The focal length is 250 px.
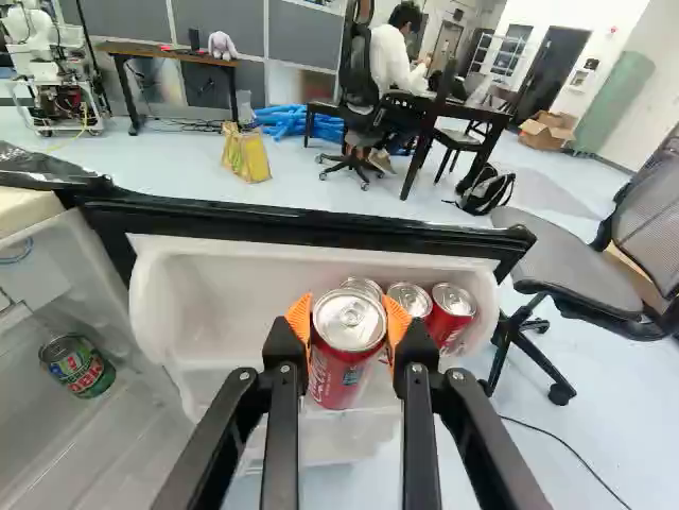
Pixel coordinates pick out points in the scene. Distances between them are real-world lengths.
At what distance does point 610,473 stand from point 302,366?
4.579 ft

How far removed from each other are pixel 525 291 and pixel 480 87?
230.2 centimetres

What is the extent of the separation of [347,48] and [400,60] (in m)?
0.390

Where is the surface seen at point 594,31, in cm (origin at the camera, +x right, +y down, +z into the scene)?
(461.1, -440.8, 448.7)

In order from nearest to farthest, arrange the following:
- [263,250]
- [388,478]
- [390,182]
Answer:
[263,250]
[388,478]
[390,182]

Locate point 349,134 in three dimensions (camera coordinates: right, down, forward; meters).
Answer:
(-0.004, -1.171, 2.268)

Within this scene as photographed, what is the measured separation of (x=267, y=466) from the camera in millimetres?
86

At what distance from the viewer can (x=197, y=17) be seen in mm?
2340

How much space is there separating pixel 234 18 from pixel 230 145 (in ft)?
5.179

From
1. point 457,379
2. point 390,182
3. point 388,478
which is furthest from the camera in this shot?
point 390,182

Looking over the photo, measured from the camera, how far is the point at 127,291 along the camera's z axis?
296mm

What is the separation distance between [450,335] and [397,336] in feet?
0.599

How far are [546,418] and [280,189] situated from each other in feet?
6.701

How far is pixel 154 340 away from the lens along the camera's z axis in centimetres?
23.0

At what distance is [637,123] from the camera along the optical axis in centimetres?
457.6

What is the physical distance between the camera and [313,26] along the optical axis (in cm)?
273.0

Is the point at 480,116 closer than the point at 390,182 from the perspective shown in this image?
Yes

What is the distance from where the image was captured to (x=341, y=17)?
2.782 metres

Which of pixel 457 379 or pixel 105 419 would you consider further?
pixel 105 419

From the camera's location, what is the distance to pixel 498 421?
101 millimetres

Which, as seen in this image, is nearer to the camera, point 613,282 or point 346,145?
point 613,282

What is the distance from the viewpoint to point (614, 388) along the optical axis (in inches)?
45.14

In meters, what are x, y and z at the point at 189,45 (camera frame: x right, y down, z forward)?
(-1.597, -2.186, 2.454)
